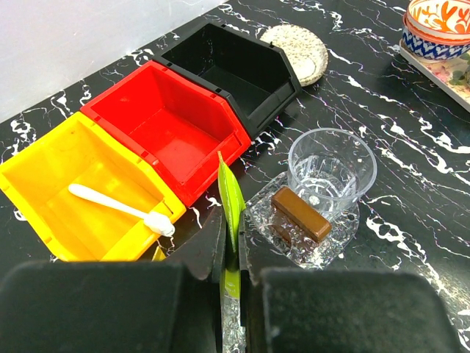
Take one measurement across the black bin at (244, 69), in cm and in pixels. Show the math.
Real size ≈ 18.3 cm
Opposite edges: (189, 32), (284, 108)
Apparent size = √((284 − 189)² + (108 − 32)²) = 122 px
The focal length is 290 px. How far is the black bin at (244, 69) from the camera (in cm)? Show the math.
Distance = focal length × real size ÷ apparent size = 290 × 18.3 ÷ 122 = 43.5 cm
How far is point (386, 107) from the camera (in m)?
0.430
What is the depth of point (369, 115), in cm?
42.3
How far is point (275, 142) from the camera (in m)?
0.409
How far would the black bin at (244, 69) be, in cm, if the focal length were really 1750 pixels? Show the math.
Distance = focal length × real size ÷ apparent size = 1750 × 18.3 ÷ 122 = 262.5 cm
